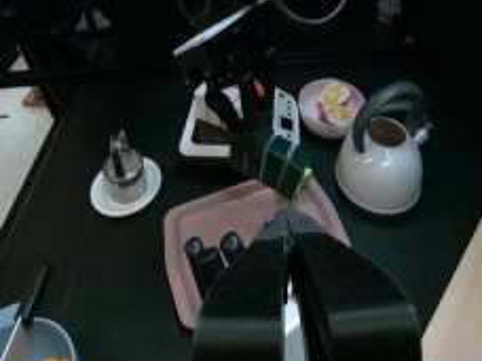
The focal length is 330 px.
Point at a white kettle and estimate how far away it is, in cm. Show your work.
Position in the image: (387, 159)
Endpoints: (346, 141), (419, 152)
Apparent size = sqrt((419 - 346)^2 + (152 - 141)^2) = 74 px
Physical size ≈ 9.5 cm
Depth = focal length * physical size / apparent size = 330 * 9.5 / 74 = 42.4 cm
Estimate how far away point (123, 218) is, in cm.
43.9
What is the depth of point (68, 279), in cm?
38.1
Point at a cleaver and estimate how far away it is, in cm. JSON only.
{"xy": [11, 349], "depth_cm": 27.3}
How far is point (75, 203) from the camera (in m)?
0.456
